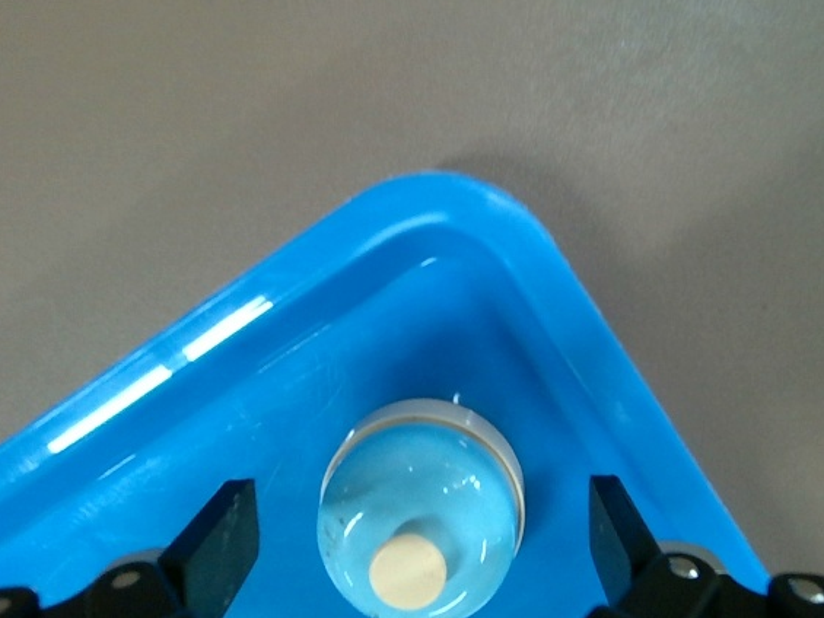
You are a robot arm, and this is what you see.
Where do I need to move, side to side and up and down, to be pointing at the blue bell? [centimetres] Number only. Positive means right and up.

[0.1, -0.3]

